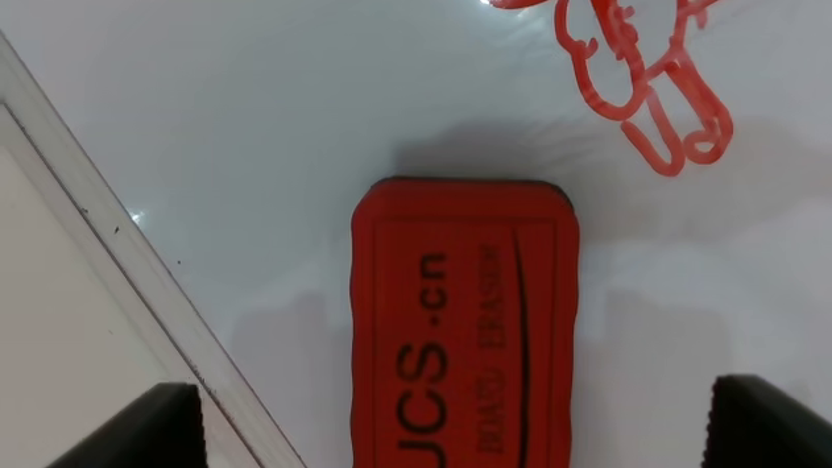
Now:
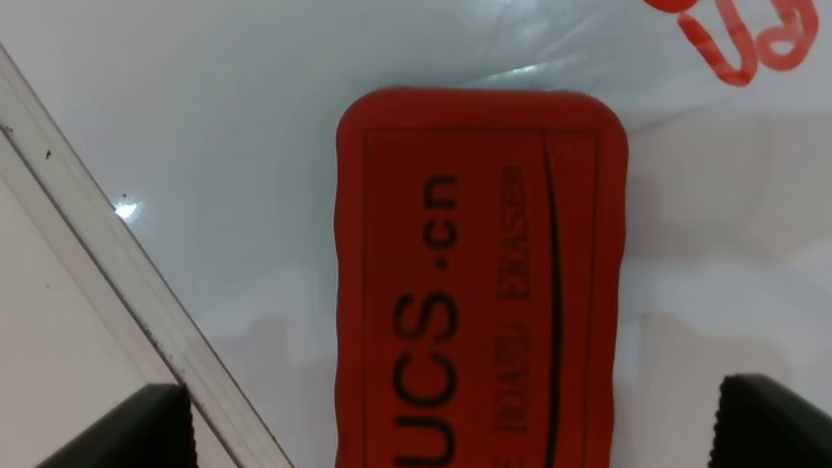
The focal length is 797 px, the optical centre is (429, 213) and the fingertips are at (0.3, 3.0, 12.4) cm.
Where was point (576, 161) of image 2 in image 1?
[539, 243]
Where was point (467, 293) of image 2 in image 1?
[455, 344]
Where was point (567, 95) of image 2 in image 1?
[531, 187]
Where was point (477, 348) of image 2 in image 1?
[463, 387]
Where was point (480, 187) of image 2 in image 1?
[464, 262]
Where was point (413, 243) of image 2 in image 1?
[412, 305]
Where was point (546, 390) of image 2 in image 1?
[518, 420]
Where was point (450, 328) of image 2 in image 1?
[441, 371]
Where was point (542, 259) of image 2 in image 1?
[513, 317]
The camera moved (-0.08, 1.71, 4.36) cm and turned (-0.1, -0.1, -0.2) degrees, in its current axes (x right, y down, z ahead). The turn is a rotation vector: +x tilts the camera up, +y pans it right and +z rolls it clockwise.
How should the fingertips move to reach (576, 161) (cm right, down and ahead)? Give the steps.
In image 1: (539, 243)
Lens distortion: small
With the camera's turn undone = (539, 243) rotated by (0.1, 0.1, 0.2) degrees = (540, 242)
Disparity in y = 242 - 161 = 81 px
Pixels from centre = 242 - 213 = 29 px
Depth = (focal length * move down - pixels from centre * move ahead) / disparity = (797 * 1.71 - 29 * 4.36) / 81 = (1362.87 - 126.44) / 81 = 1236.43 / 81 = 15.3 cm
Right of the camera = (x - centre x) * depth / focal length = (576 - 429) * 15.3 / 797 = 2.8 cm
Down from the camera = (y - centre y) * depth / focal length = (161 - 213) * 15.3 / 797 = -1.0 cm
Offset = (right, down, depth) - fingertips = (2.8, -1.0, 15.3) - (0.3, 3.0, 12.4) = (2.5, -4.0, 2.9) cm
Between the fingers? no
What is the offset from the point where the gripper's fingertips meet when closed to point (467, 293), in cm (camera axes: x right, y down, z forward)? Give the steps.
In image 1: (455, 344)
Lens distortion: small
With the camera's turn undone = (455, 344) rotated by (0.1, 0.1, 0.2) degrees = (456, 343)
Disparity in y = 343 - 293 = 50 px
Pixels from centre = 343 - 213 = 130 px
Depth = (focal length * move down - pixels from centre * move ahead) / disparity = (797 * 1.71 - 130 * 4.36) / 50 = (1362.87 - 566.8) / 50 = 796.07 / 50 = 15.9 cm
Right of the camera = (x - centre x) * depth / focal length = (467 - 429) * 15.9 / 797 = 0.8 cm
Down from the camera = (y - centre y) * depth / focal length = (293 - 213) * 15.9 / 797 = 1.6 cm
Offset = (right, down, depth) - fingertips = (0.8, 1.6, 15.9) - (0.3, 3.0, 12.4) = (0.5, -1.4, 3.5) cm
Between the fingers? no
